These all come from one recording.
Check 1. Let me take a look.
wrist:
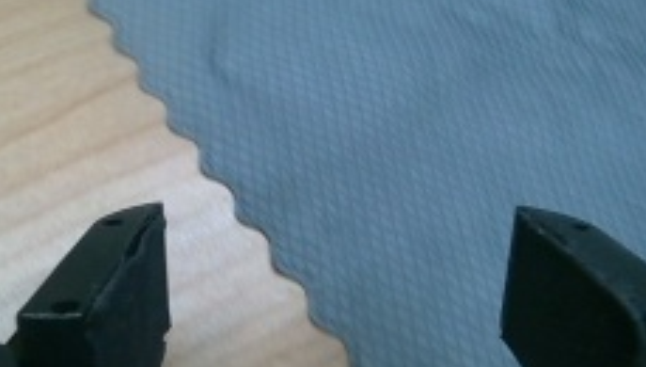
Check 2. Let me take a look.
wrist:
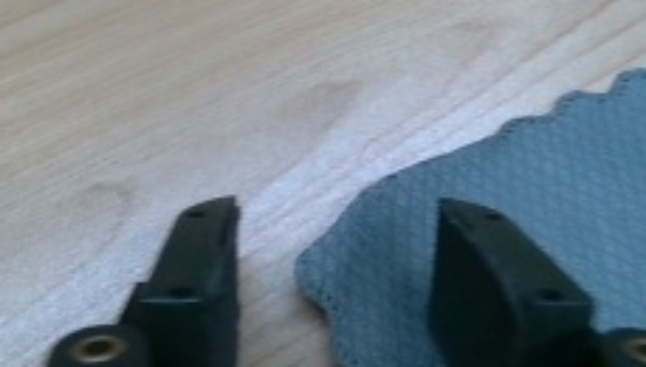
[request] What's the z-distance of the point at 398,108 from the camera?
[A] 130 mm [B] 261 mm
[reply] [A] 130 mm
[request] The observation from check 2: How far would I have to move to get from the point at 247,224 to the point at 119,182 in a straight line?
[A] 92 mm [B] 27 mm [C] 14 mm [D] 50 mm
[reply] [B] 27 mm
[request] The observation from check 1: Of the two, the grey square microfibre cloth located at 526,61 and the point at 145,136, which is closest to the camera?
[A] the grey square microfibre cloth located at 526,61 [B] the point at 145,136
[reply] [B] the point at 145,136
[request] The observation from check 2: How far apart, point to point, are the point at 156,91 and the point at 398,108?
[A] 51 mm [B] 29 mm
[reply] [A] 51 mm
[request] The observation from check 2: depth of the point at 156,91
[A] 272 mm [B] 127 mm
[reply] [B] 127 mm
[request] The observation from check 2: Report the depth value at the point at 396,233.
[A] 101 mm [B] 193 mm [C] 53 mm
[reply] [A] 101 mm
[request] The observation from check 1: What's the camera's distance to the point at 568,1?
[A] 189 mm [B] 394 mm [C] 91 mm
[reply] [A] 189 mm
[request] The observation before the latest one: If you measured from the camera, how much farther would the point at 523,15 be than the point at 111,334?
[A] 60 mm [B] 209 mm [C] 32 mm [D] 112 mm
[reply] [D] 112 mm
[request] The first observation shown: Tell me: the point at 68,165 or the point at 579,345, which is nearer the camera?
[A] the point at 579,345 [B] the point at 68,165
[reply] [A] the point at 579,345
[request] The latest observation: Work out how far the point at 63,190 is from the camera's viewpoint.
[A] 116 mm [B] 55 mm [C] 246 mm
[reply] [A] 116 mm
